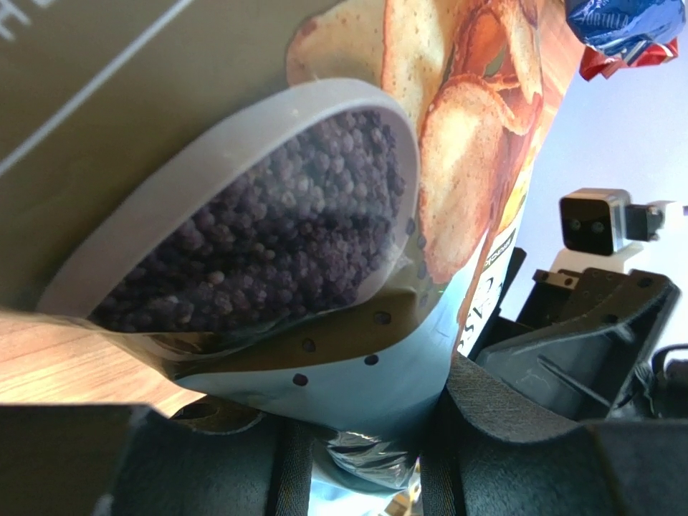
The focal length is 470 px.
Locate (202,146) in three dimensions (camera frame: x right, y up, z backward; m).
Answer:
(-0.016, 0.013, -0.054)

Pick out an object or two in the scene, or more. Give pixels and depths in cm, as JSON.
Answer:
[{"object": "bag", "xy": [466, 139], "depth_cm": 7.5}]

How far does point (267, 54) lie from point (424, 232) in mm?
36

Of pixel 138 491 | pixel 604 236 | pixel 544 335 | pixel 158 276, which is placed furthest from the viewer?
pixel 604 236

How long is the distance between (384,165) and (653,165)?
2.508 feet

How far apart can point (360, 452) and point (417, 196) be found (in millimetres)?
55

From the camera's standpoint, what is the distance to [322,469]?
0.341ft

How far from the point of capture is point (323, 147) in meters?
0.061

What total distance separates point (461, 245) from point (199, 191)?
44 mm

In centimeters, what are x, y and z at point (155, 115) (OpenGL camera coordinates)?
(-2.0, 1.5, -5.0)

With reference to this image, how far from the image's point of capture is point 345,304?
0.238 ft

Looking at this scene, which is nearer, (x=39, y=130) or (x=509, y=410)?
(x=39, y=130)

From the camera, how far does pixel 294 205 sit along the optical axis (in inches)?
2.42

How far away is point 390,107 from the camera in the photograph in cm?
6.5

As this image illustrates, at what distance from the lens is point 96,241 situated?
5.4cm

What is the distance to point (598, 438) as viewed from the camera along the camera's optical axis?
0.108 feet

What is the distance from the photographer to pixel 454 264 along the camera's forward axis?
3.15 inches

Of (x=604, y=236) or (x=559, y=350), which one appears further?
(x=604, y=236)
